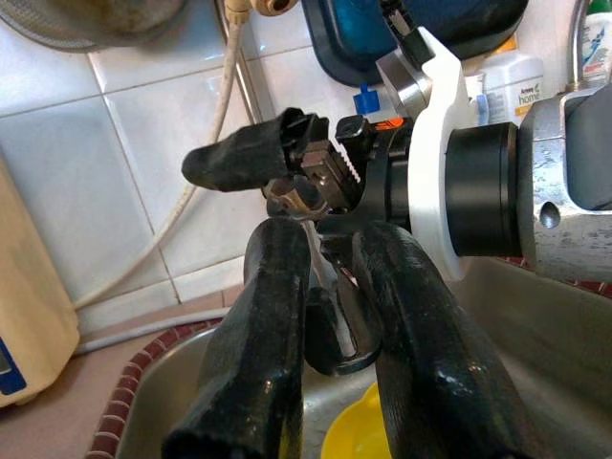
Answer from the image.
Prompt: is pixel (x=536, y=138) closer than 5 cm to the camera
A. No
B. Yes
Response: A.

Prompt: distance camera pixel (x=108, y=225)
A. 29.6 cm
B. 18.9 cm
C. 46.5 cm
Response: C.

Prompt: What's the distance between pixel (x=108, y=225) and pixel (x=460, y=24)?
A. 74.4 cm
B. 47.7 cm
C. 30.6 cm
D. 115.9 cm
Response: B.

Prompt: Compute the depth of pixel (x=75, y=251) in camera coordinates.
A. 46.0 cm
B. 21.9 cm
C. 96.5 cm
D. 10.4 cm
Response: A.

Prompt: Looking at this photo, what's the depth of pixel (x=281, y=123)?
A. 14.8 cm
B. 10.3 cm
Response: A.

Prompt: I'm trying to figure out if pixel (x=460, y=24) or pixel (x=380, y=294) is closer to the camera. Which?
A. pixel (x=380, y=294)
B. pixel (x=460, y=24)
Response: A.

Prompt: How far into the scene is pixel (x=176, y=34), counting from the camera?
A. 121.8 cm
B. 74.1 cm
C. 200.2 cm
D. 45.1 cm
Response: D.

